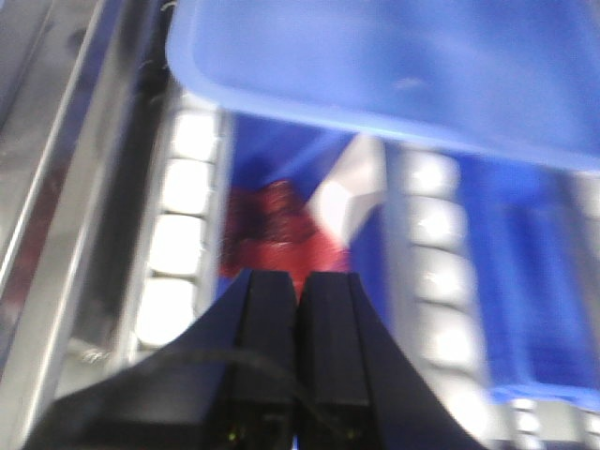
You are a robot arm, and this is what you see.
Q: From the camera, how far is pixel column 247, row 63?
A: 0.283 m
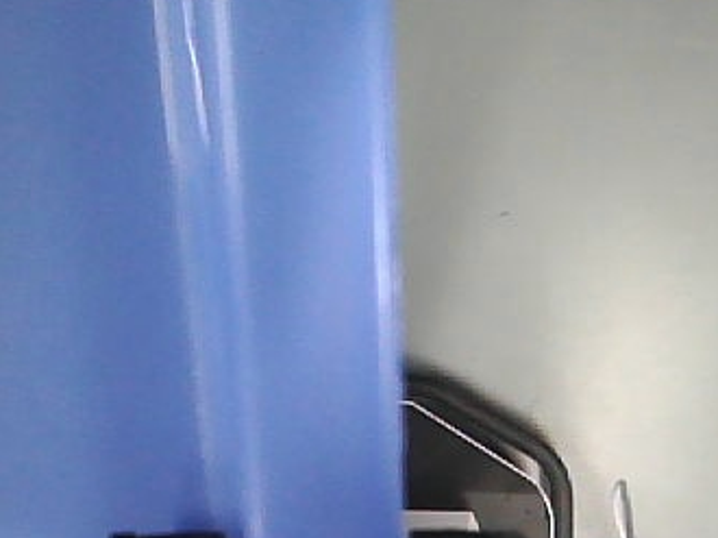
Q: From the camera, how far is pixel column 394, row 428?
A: 0.100 m
